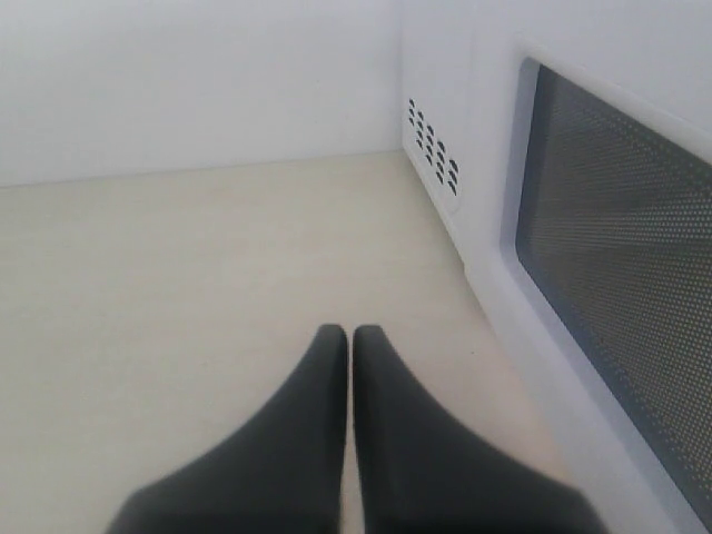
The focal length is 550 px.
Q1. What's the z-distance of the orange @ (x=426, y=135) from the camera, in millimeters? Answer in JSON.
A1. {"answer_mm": null}

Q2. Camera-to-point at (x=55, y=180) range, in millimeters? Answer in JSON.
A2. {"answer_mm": 631}

